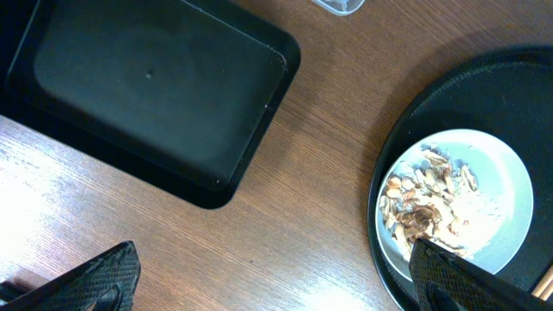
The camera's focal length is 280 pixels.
[request] For a person standing where the camera is and facing the same way, which hand, right or left, is nearer to the black tray at column 490, row 98? Return JSON.
[reply] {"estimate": "right"}
[request] To tow the black tray at column 490, row 98 toward the nearer side edge of the picture, do you pull it left? Return JSON.
[reply] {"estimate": "no"}
